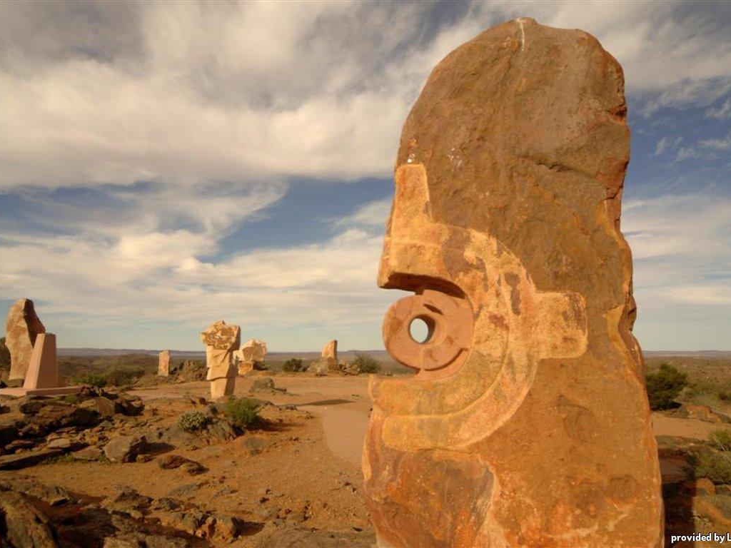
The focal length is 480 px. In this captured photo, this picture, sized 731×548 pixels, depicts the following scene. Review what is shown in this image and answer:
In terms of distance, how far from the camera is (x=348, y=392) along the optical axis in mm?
17608

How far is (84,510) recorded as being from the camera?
423 centimetres

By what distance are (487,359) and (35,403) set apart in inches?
414

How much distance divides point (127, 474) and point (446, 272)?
6.16 meters

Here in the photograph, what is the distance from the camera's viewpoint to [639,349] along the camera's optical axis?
9.36 feet

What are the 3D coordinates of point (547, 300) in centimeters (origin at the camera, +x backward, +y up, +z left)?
(-275, -15, -103)

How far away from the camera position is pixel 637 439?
2.58 m

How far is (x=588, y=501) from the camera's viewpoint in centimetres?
253

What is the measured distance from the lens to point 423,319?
10.2 ft

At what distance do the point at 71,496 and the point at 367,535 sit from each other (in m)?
3.50

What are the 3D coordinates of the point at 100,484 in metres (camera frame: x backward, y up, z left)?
(-6.36, -2.76, 3.49)

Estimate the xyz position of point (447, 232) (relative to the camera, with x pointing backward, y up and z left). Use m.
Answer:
(-2.90, 0.25, -0.49)

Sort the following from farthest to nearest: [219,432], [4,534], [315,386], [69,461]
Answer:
1. [315,386]
2. [219,432]
3. [69,461]
4. [4,534]

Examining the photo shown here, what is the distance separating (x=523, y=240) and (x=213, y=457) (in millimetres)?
6731

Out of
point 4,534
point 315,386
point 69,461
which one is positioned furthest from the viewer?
point 315,386

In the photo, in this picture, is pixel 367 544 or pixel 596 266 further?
pixel 367 544

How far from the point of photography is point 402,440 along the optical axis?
9.10ft

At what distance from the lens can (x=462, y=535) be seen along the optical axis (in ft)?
8.50

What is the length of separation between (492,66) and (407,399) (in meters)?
2.11

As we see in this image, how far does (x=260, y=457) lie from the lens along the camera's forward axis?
7827 mm

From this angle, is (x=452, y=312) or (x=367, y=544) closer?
(x=452, y=312)

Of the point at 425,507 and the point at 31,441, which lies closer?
the point at 425,507

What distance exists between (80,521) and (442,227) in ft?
12.2
